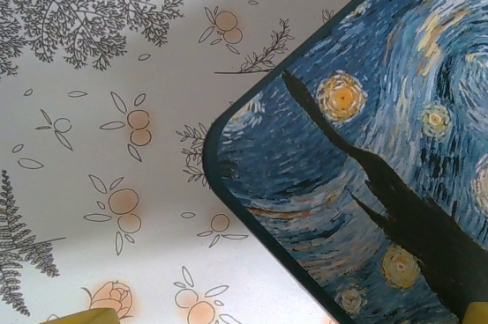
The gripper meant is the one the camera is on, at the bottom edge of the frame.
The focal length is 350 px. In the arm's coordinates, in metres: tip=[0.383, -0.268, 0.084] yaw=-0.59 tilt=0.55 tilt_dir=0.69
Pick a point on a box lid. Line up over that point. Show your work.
Box lid: pixel (424, 179)
Spot straight below the gripper: (265, 280)
Gap right in the picture ~ 0.034 m
Gap up in the picture ~ 0.039 m
Picture right, in the arm's axes = (cos(yaw), sin(yaw)) = (cos(-0.59), sin(-0.59)) = (0.831, -0.556)
Picture up, in the arm's axes = (-sin(yaw), cos(yaw)) = (0.556, 0.831)
Move = gap right * picture right + gap up * picture up = 0.034 * (0.831, -0.556) + 0.039 * (0.556, 0.831) = (0.050, 0.014) m
Target = tip + move = (0.383, -0.268) + (0.050, 0.014) = (0.433, -0.254) m
Distance to move = sqrt(0.050**2 + 0.014**2) = 0.052 m
Lined up already (within 0.02 m)? 0.052 >= 0.02, so no
